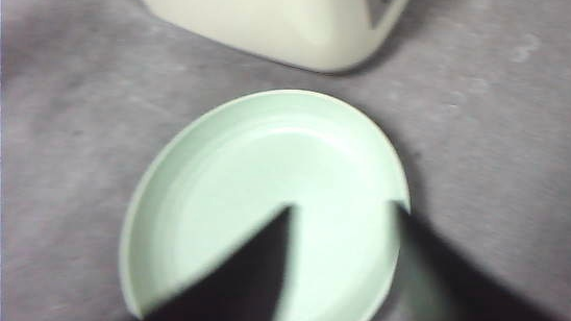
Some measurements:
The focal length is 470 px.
would the gripper's fingertips end up short of the plate located at (269, 151) after going 0.15 m forward? Return a boolean. -> true
Lateral avoidance of the plate located at (269, 151): which direction should the gripper move? -> right
